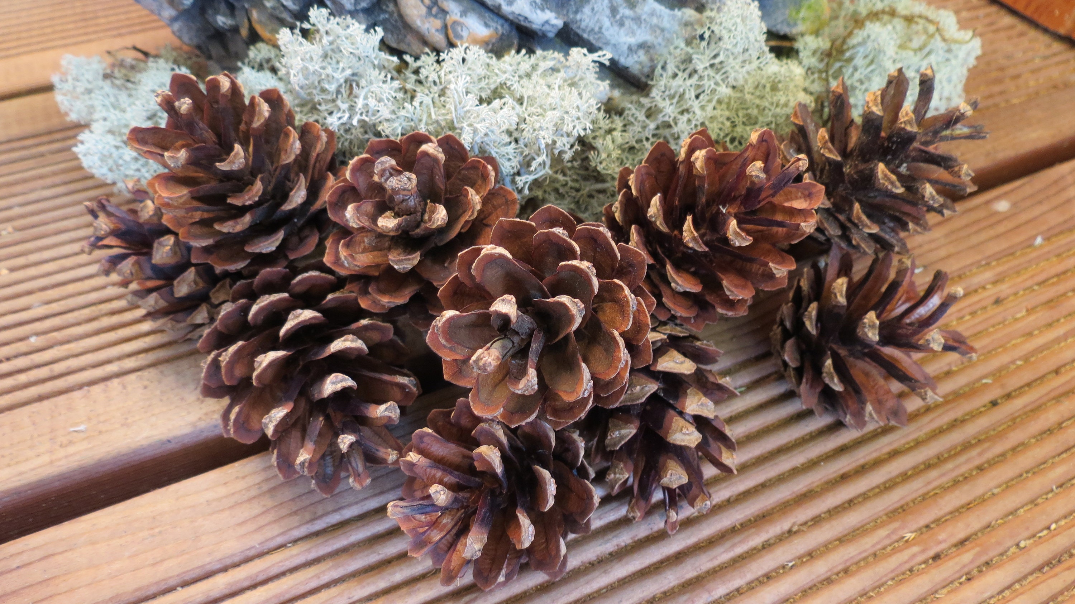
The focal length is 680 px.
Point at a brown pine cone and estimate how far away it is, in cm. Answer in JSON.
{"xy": [307, 376], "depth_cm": 17.6}
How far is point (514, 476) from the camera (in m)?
0.166
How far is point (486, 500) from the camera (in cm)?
16.0
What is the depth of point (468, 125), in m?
0.199
